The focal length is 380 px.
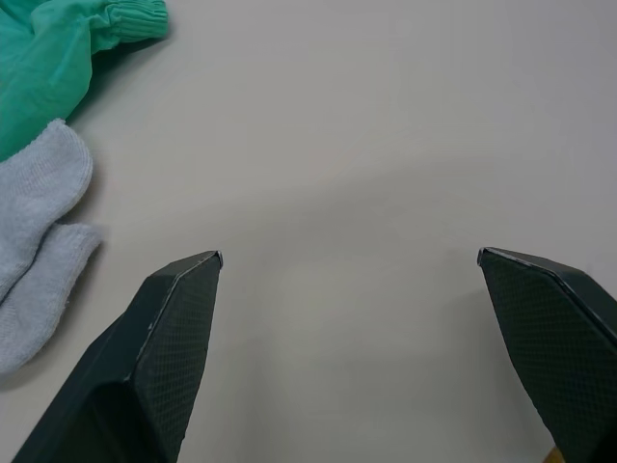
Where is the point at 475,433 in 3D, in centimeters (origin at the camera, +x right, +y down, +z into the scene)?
(3.4, 4.1, 7.7)

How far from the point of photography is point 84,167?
0.555 feet

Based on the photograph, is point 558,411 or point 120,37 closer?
point 558,411

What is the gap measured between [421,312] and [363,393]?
26 millimetres

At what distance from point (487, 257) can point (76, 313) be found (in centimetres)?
14.4

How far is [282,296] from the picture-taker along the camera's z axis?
0.381 ft

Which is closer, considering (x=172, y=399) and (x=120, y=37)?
(x=172, y=399)

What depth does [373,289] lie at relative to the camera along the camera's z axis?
4.38 inches

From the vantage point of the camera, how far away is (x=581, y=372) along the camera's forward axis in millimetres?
63

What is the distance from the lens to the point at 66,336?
0.139 meters

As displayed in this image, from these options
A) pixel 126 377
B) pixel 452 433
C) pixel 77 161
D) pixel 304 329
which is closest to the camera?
pixel 126 377

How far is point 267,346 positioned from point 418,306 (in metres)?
0.044

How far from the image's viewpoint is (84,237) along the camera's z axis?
0.505 feet

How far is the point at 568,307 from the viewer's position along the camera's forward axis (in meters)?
0.065

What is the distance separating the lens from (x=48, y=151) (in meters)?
0.171

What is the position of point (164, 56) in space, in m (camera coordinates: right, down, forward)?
(-0.089, -0.107, 0.233)

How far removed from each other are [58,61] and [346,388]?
199 millimetres

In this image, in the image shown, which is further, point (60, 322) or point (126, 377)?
point (60, 322)

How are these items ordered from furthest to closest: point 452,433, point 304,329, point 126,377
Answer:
1. point 304,329
2. point 452,433
3. point 126,377

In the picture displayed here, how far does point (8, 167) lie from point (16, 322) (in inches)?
2.78

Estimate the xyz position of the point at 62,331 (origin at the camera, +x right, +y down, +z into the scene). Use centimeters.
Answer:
(-9.3, 3.8, 14.1)

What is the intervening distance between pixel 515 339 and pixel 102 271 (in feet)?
0.471

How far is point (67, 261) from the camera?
0.494 ft
